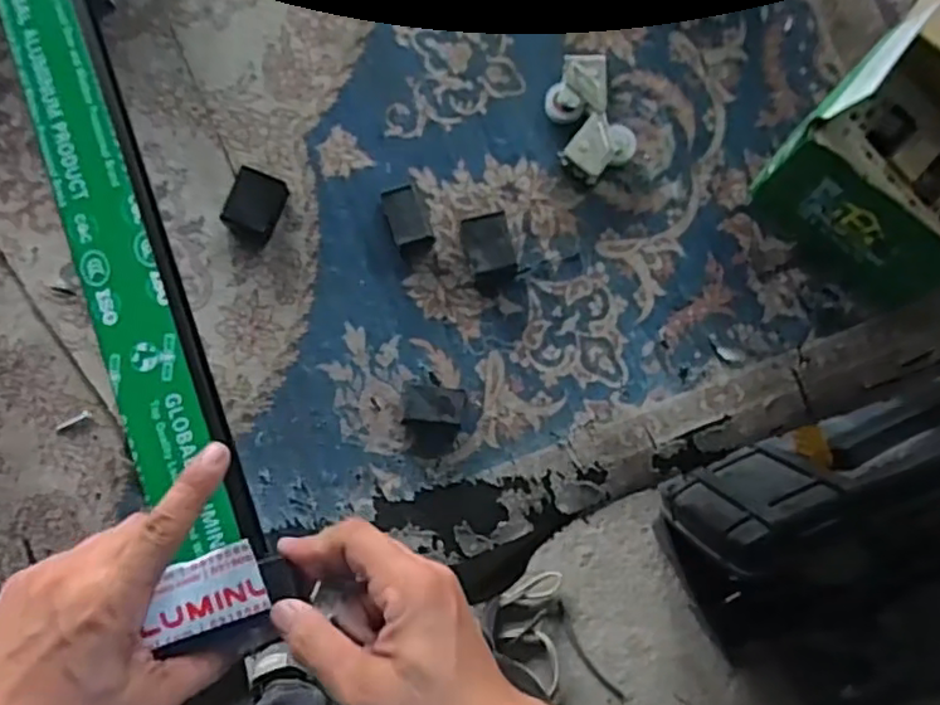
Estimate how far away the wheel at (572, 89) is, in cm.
54.8
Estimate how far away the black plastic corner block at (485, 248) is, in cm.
53.3
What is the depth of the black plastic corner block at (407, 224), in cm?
53.2
